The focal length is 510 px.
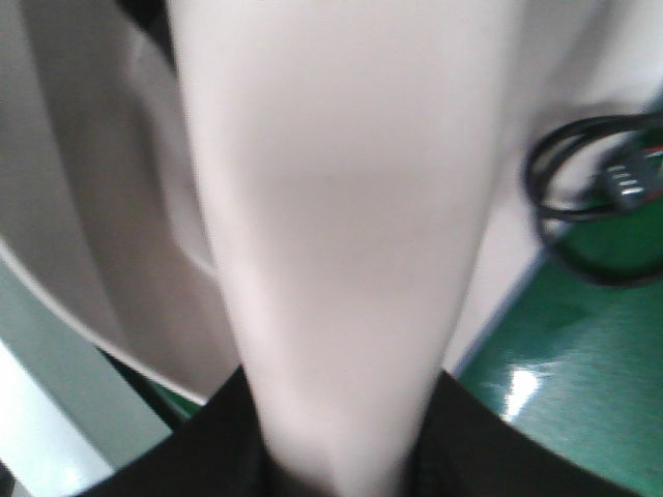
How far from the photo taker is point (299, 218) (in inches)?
2.73

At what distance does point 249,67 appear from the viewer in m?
0.065

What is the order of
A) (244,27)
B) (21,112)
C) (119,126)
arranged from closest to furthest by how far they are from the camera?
(244,27) → (21,112) → (119,126)

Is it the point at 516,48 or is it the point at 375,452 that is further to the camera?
the point at 516,48

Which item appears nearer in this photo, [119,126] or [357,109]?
[357,109]

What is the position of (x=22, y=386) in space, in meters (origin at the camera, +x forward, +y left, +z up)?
(0.224, 0.134, -0.068)

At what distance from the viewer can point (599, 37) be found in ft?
0.501

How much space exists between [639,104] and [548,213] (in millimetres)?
41

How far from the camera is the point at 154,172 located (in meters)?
0.183

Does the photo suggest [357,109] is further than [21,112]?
No

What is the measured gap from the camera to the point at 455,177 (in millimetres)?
71

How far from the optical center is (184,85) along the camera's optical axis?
72mm

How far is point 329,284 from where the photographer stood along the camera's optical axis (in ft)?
0.236

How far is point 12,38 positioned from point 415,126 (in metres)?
0.124

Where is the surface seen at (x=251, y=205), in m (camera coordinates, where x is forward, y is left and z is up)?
(0.070, 0.011, 0.003)

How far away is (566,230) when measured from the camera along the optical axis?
17.2 cm

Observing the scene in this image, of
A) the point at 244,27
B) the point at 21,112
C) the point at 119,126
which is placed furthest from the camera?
the point at 119,126

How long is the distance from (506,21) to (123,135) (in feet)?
0.477

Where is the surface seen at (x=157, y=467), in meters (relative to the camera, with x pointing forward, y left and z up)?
(0.065, 0.022, -0.030)

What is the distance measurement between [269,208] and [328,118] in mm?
14

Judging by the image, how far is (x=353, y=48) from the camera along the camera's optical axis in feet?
0.207

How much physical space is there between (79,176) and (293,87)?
0.129m

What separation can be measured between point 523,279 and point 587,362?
0.037 metres
